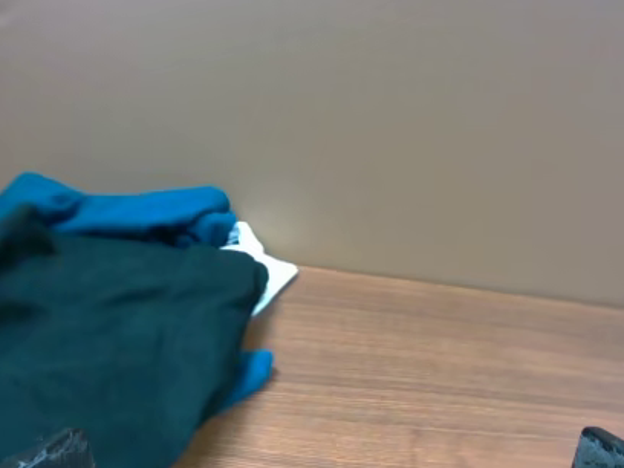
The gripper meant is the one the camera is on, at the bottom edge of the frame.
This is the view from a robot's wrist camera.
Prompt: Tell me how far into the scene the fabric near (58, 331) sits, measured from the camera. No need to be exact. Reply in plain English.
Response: Maybe 14 in.

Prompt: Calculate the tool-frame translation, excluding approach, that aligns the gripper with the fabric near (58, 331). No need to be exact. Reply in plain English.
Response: Move 8 in left and 5 in down.

